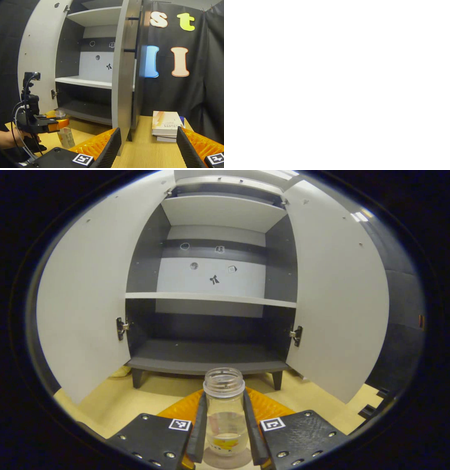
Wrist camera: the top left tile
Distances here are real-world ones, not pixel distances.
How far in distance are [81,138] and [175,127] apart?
0.533 metres

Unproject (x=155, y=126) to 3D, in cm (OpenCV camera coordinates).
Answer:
(21.8, 26.4, 55.3)

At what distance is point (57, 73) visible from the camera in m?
0.716

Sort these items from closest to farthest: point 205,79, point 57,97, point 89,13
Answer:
point 89,13 < point 57,97 < point 205,79

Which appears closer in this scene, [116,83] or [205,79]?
[116,83]

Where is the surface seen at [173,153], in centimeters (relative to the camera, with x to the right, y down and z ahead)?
(26.9, 41.1, 43.0)

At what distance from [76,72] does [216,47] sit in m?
1.270

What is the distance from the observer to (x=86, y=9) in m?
0.794

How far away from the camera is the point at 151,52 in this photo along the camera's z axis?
875mm

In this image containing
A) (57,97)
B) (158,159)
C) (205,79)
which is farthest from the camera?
(205,79)

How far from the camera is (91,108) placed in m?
0.786

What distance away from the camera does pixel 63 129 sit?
388 mm

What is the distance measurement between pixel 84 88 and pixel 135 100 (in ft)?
1.723

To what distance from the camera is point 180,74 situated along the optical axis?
0.901m

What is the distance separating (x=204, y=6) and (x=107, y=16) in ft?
4.231

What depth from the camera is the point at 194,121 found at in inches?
35.17

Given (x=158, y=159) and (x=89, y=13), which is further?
(x=89, y=13)

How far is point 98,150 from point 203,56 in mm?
1195

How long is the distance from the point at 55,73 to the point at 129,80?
20.67 inches

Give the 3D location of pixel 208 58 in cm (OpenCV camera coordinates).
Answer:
(89.5, -28.0, 80.0)

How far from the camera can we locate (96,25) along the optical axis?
0.837 metres

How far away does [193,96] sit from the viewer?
88.6cm

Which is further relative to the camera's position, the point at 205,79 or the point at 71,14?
the point at 205,79
